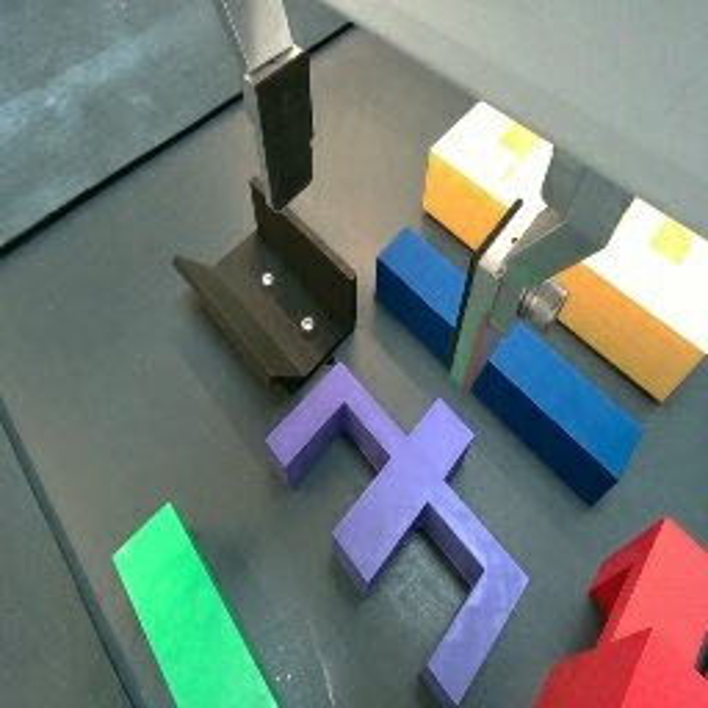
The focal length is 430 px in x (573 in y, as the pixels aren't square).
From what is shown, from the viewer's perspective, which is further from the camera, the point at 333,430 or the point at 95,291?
the point at 95,291

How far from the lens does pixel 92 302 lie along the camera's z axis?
36.5 centimetres

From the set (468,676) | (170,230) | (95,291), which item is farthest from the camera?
(170,230)

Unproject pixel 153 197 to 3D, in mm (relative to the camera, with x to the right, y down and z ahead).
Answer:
(-189, -115, 422)

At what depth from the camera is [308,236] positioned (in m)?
0.333

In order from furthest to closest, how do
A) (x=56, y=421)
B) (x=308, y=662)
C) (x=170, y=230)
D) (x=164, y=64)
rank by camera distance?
(x=164, y=64) > (x=170, y=230) > (x=56, y=421) > (x=308, y=662)

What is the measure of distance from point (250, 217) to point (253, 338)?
0.433ft

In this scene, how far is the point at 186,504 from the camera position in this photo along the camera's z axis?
11.48 inches

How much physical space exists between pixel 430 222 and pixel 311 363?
0.537ft

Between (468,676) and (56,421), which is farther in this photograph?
(56,421)

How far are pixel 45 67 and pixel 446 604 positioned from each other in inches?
18.83

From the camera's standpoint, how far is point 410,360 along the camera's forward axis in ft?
1.123

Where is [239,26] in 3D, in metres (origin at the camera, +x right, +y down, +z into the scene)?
(-0.032, -0.074, 0.128)

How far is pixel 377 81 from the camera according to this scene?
0.511 metres

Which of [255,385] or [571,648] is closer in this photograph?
[571,648]

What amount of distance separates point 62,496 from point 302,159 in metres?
0.255

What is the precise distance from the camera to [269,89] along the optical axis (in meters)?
0.138

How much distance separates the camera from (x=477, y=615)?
23.5cm

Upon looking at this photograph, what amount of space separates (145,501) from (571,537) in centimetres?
28.6

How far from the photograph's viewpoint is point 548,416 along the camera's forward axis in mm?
282

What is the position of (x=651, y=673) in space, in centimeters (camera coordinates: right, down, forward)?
(11.6, 9.1, 16.2)

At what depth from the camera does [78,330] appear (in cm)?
35.3

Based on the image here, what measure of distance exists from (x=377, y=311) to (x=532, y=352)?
12.4 centimetres
